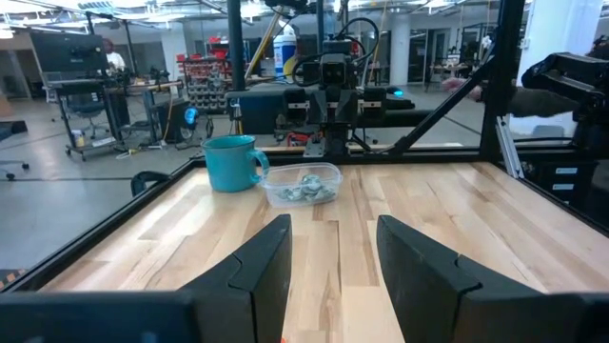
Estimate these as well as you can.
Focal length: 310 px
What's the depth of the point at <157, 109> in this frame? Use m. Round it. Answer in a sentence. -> The z-distance from the camera to the point at <157, 109> is 3.5 metres.
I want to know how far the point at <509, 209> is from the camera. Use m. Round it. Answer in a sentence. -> The range from the camera to the point at <509, 209> is 0.5 metres.
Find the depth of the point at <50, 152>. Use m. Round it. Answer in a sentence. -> From where the picture was taken, the point at <50, 152> is about 3.3 metres away.
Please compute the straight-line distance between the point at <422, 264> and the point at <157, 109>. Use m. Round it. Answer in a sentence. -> From the point at <422, 264> to the point at <157, 109> it is 3.9 metres.
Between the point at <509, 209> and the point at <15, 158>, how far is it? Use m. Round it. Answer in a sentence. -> The actual distance between the point at <15, 158> and the point at <509, 209> is close to 4.3 metres.
